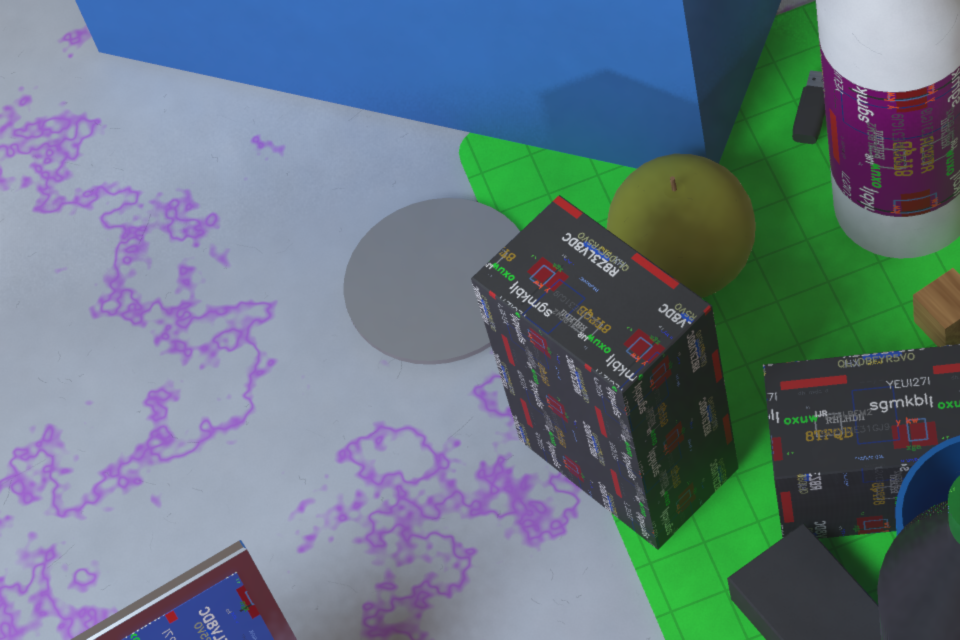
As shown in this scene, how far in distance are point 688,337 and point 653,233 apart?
149 millimetres

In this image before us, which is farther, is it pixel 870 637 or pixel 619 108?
pixel 619 108

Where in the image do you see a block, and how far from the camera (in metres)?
[940, 309], 1.388 metres

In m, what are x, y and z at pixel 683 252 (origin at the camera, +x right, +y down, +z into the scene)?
(0.105, -0.035, 1.392)

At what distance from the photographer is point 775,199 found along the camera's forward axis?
1471 millimetres

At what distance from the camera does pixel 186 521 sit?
1.427m

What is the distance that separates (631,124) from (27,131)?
1.203ft

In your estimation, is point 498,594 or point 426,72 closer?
point 498,594

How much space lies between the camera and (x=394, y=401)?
1445mm

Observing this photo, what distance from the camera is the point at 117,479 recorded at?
1.447 meters

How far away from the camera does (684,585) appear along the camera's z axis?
53.51 inches

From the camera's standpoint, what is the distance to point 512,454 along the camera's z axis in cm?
141.7

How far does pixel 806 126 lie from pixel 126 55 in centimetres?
40.5

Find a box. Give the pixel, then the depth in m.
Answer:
(609, 369), 1.243 m

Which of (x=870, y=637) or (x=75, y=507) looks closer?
(x=870, y=637)

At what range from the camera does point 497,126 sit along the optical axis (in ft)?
4.955

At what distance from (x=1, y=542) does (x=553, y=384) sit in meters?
0.331

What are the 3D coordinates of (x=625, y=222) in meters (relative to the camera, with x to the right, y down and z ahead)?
(0.075, -0.051, 1.405)

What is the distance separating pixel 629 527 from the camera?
1.380 metres
